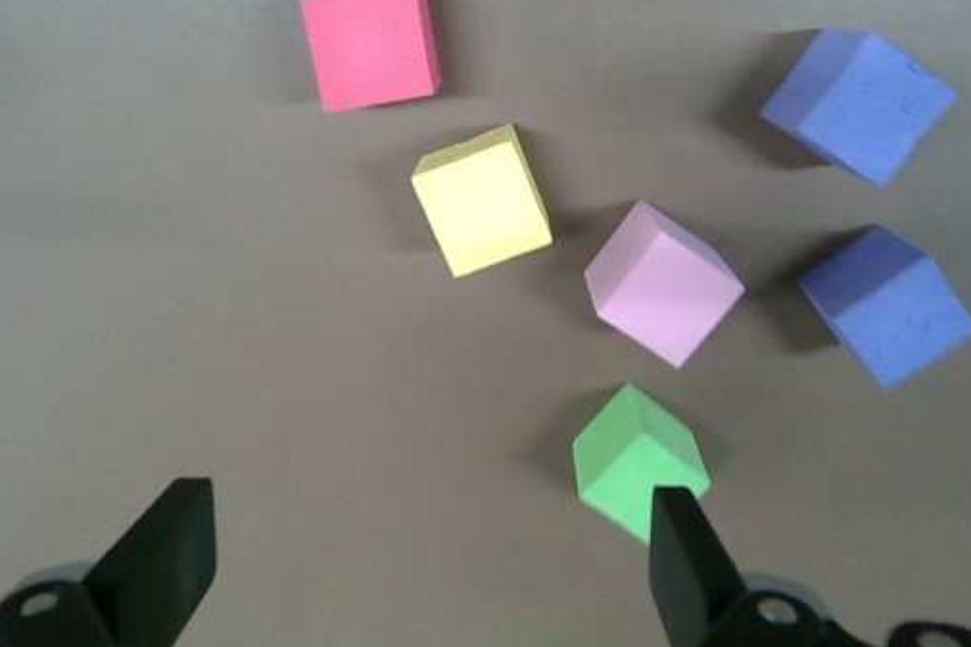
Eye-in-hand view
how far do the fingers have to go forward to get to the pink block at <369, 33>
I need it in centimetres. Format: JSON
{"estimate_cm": 23}

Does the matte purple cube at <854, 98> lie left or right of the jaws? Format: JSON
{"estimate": "right"}

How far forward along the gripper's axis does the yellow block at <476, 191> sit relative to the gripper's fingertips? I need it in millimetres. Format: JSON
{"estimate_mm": 251}

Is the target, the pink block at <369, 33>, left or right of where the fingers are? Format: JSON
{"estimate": "left"}

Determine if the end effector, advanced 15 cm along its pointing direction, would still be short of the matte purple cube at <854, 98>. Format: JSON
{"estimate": true}

